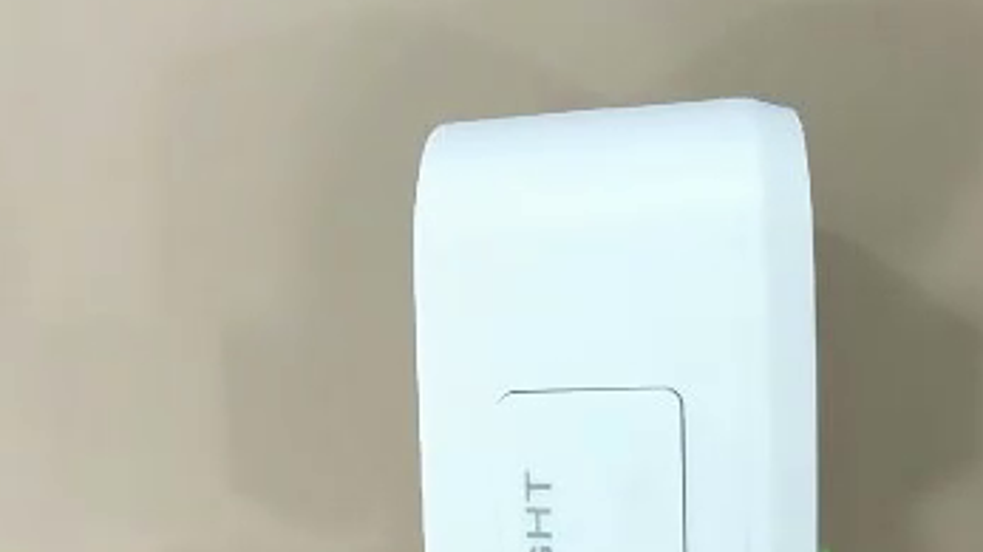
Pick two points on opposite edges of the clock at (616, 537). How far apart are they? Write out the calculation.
Real span ≈ 4.6 cm
Edge pixels: (422, 541), (818, 533)
Apparent span = √((818 - 422)² + (541 - 533)²) = 396 px
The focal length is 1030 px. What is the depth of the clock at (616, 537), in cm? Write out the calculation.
Depth = focal length × real span / apparent span = 1030 × 4.6 / 396 = 12.0 cm
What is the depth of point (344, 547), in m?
0.19
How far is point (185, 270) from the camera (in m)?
0.19
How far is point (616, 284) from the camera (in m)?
0.12
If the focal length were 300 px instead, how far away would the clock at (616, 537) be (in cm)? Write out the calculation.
Depth = focal length × real span / apparent span = 300 × 4.6 / 396 = 3.5 cm
